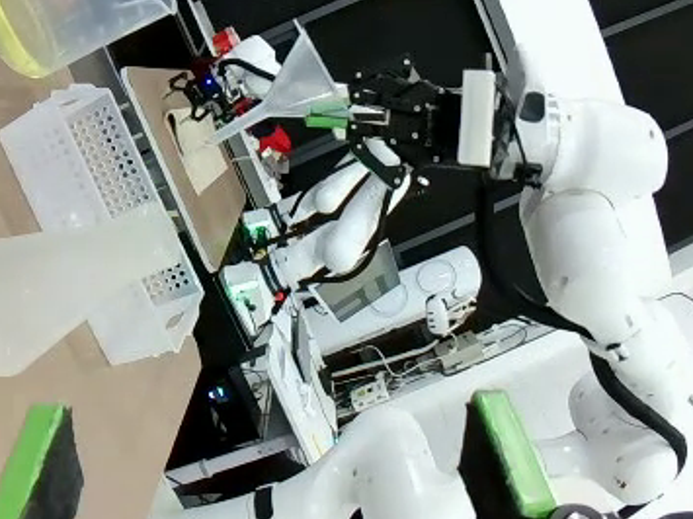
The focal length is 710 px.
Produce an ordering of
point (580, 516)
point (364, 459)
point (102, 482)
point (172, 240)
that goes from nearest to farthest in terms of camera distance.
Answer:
1. point (580, 516)
2. point (172, 240)
3. point (102, 482)
4. point (364, 459)

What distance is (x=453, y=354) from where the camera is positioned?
184.90 inches

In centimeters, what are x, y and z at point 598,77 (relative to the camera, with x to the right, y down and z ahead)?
(147.2, -102.9, 382.3)

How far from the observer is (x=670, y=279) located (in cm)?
417.9

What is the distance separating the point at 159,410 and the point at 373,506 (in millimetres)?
278

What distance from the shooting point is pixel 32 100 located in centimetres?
73.8

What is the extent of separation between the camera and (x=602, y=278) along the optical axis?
25.95 inches

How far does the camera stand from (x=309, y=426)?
2143 millimetres

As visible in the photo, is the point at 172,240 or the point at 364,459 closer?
the point at 172,240

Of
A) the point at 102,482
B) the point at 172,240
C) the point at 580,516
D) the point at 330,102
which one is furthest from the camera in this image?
the point at 330,102

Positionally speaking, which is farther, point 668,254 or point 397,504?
point 668,254

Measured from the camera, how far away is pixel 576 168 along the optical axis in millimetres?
641

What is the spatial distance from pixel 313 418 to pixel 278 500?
4.515 feet

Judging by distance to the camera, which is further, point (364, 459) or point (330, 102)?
point (364, 459)

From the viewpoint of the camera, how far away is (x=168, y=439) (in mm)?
761

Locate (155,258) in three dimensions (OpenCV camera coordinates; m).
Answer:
(-0.125, 0.000, 0.451)

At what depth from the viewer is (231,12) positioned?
12.548 feet

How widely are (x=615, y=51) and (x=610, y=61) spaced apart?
7.0 centimetres

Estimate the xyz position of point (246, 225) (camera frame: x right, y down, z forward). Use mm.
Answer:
(-367, -125, 2596)

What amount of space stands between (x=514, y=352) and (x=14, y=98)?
4.194m

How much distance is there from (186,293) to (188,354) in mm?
135

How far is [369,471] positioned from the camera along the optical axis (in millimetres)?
849

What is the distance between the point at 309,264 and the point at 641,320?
1.448 metres
